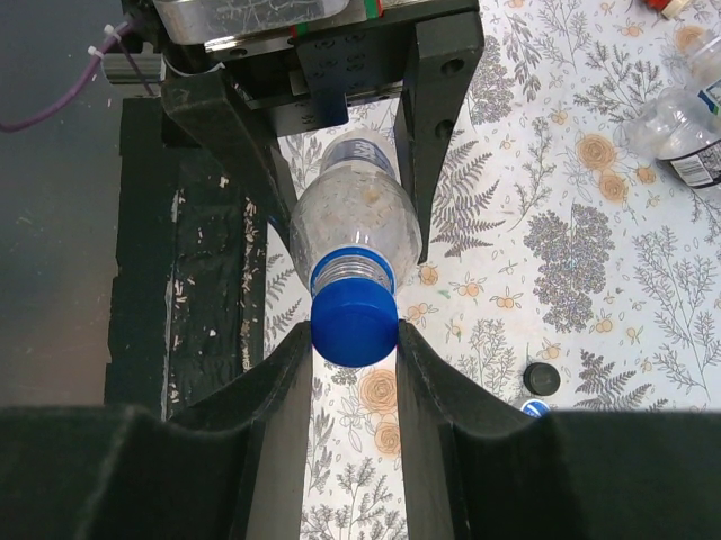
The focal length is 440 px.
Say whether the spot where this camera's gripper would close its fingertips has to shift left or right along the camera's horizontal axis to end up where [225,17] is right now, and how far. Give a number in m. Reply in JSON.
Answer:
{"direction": "left", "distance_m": 0.027}

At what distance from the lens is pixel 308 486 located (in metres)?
0.385

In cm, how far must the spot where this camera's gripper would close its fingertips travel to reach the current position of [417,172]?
8.0

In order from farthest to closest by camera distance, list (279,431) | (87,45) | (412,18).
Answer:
1. (87,45)
2. (412,18)
3. (279,431)

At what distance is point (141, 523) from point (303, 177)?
16.66 inches

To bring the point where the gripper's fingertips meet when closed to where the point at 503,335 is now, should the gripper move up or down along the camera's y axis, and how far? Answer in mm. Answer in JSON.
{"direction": "down", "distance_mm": 38}

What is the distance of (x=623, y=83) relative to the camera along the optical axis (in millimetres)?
471

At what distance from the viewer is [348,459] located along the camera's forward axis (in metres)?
0.390

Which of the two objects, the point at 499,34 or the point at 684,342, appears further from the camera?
the point at 499,34

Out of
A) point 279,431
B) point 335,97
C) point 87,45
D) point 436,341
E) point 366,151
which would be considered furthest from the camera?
point 87,45

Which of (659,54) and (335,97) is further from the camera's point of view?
(659,54)

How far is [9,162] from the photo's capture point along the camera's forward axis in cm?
43.5

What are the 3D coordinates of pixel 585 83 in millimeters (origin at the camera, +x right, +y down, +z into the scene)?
(240, -205, 470)

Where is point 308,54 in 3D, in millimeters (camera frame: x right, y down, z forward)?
(-18, -75, 149)

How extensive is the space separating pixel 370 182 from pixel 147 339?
0.309 metres

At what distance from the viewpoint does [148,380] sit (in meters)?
0.398

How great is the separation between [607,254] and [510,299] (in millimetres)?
110

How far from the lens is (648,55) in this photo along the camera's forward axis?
479 mm

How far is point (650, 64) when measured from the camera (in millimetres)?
476

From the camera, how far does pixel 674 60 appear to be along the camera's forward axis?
47.8 cm

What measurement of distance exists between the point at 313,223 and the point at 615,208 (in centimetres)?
38.1

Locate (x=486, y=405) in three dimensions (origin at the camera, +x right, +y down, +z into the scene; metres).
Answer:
(0.022, 0.023, 0.079)

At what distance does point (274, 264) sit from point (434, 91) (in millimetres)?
293

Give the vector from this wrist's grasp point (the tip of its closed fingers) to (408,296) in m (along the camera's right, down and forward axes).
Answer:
(0.046, 0.001, 0.270)

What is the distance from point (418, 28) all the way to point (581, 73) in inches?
16.72

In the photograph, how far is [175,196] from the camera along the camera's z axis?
0.433 metres

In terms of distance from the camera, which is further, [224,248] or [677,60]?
[677,60]
